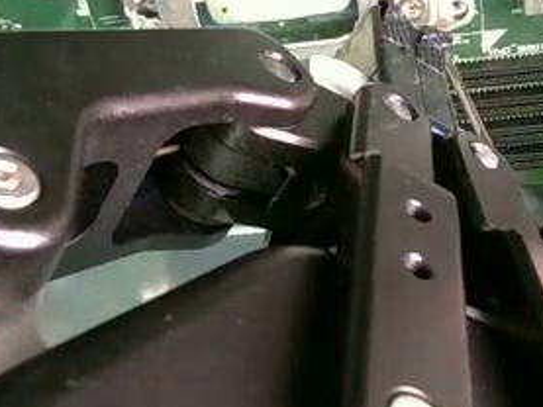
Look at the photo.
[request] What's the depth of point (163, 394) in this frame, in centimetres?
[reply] Point (163, 394) sits about 6.8cm away.
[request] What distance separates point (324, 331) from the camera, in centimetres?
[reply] Looks like 8.3cm.
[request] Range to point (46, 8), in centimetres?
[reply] 22.2cm, roughly.
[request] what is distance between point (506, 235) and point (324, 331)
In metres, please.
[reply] Straight line: 0.039m.
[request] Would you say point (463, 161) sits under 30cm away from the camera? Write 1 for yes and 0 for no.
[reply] 1
